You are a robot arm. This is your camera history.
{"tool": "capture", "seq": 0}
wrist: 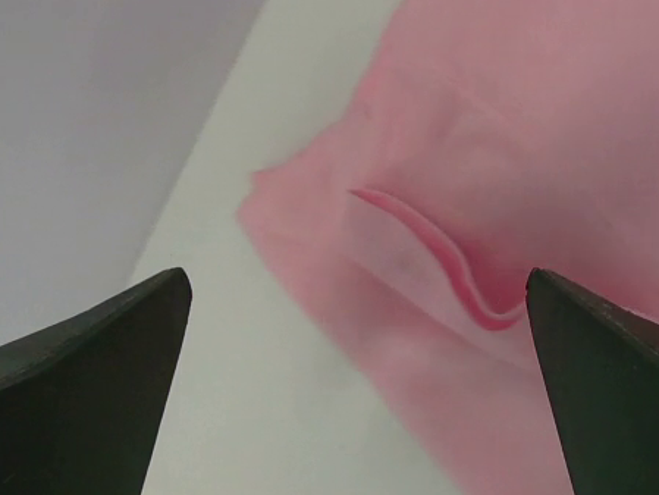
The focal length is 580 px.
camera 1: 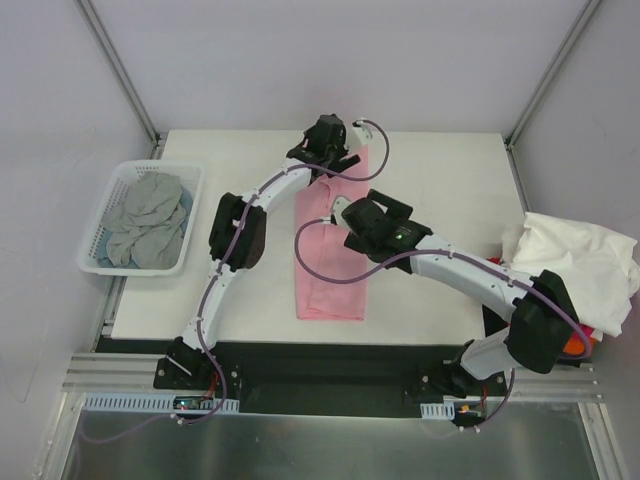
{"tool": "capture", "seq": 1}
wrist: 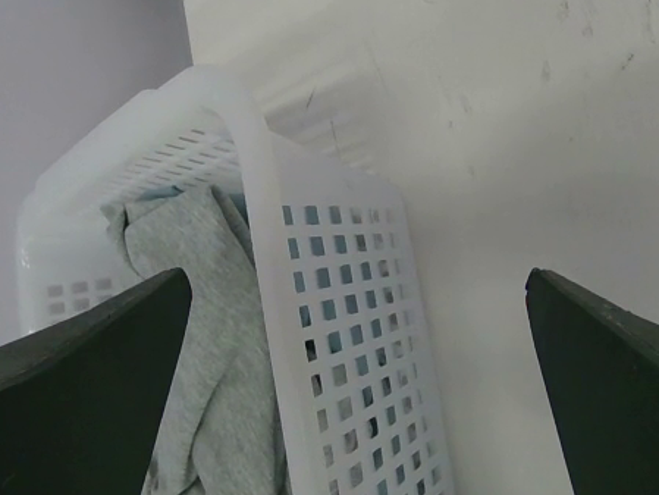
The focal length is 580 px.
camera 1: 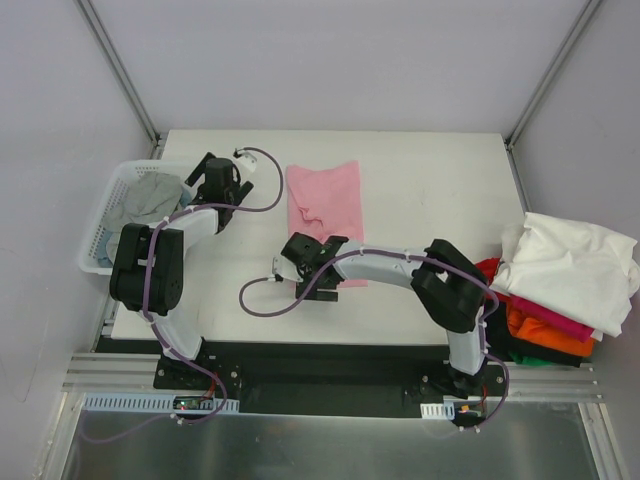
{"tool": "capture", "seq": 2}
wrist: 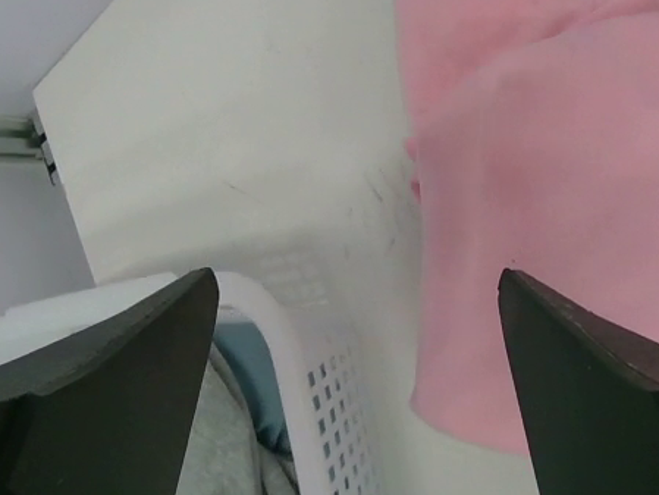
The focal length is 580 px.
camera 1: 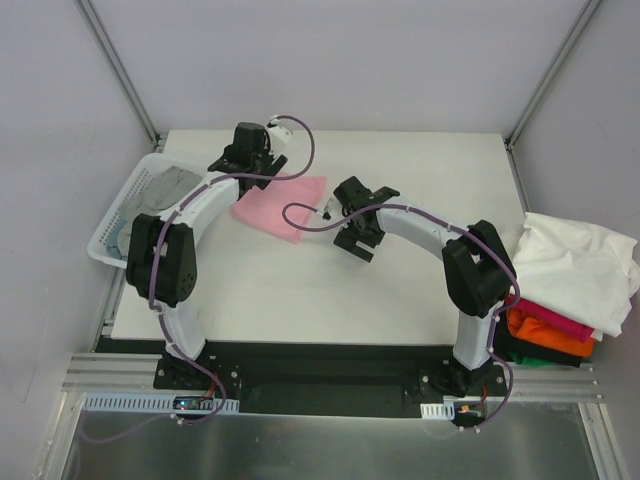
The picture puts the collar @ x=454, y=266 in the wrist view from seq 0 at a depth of twenty-three centimetres.
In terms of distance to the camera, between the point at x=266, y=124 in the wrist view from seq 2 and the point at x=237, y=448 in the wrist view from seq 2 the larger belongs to the point at x=266, y=124 in the wrist view from seq 2.
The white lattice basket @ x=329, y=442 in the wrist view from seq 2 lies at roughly twenty-five centimetres from the camera.
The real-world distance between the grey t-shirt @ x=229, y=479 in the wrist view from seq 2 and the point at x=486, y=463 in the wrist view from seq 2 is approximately thirteen centimetres.
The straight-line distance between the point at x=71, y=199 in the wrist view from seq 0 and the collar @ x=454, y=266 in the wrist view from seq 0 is twenty-two centimetres.
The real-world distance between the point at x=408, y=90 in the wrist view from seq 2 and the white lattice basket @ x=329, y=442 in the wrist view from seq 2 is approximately eighteen centimetres.
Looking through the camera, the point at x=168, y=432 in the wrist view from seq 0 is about thirty-nine centimetres away.
